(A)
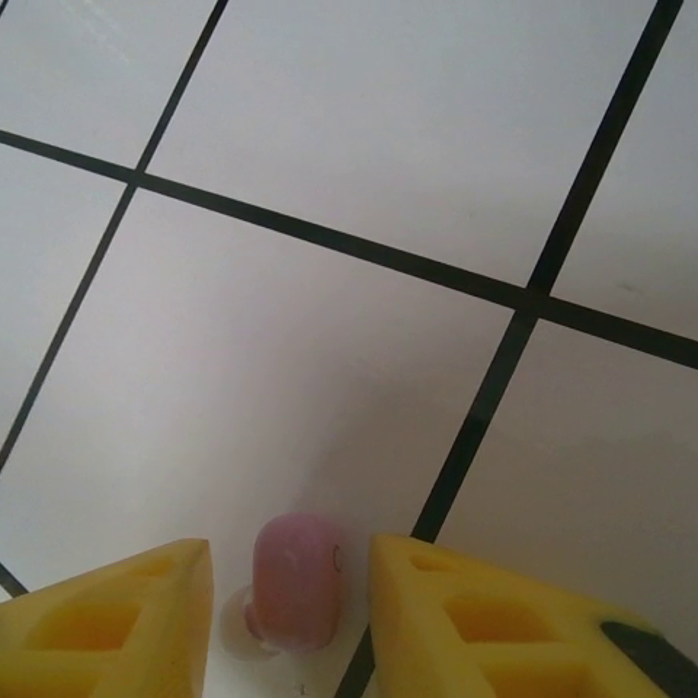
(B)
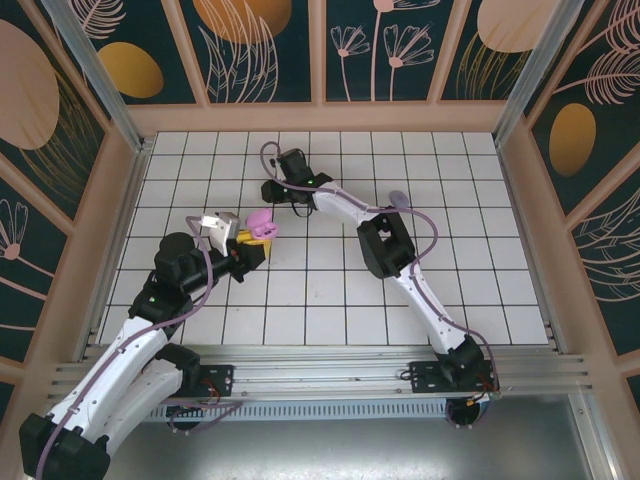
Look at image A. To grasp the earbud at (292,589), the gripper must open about 1.5 centimeters.
